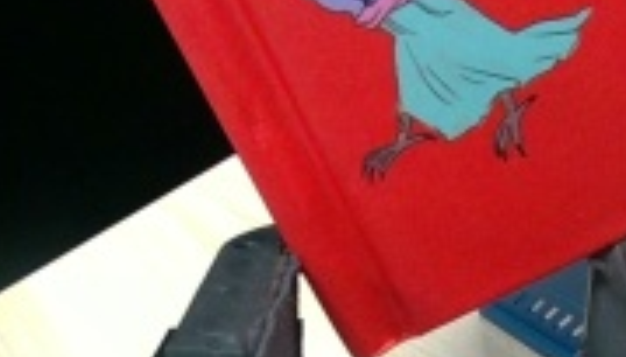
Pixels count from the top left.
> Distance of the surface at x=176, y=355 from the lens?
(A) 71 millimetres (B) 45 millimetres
(A)
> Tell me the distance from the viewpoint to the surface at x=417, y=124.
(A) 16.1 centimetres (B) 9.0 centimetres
(B)
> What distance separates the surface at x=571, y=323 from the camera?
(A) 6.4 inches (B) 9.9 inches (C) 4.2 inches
(B)
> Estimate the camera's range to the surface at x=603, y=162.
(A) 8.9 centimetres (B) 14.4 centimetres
(A)
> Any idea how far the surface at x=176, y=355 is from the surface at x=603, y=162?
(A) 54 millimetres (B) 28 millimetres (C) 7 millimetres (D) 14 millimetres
(A)
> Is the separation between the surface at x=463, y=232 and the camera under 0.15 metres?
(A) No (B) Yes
(B)
